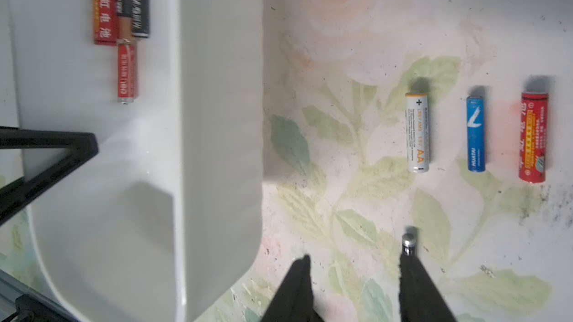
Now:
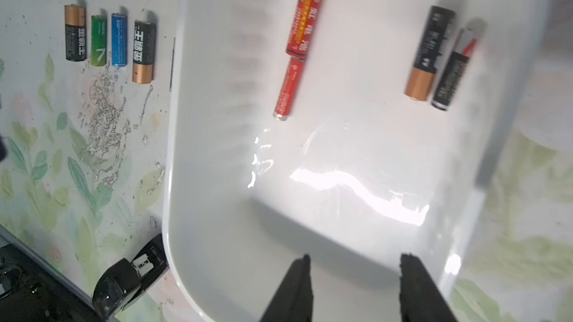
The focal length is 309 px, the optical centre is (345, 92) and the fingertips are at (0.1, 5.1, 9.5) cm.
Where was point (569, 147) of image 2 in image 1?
[384, 81]
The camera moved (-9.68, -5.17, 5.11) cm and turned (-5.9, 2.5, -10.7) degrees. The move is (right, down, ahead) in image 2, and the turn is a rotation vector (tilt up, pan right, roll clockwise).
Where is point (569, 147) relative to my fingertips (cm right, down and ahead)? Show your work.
Match in image 1: (384, 81)
Lens distortion: small
Corrected for the turn = (384, 81) rotated by (5.9, -2.5, 10.7) degrees = (375, 55)
Parallax in x = 375 - 569 = -194 px
Pixels from centre = 375 - 345 = 30 px
Depth = (focal length * move right - pixels from centre * move ahead) / parallax = (309 * (-9.68) - 30 * 5.11) / (-194) = (-2991.12 - 153.3) / (-194) = -3144.42 / (-194) = 16.2 cm
Right of the camera: about 11.7 cm
Down from the camera: about 2.7 cm
Offset = (right, down, depth) - fingertips = (11.7, 2.7, 16.2) - (0.1, 5.1, 9.5) = (11.6, -2.4, 6.7) cm
Between the fingers? no
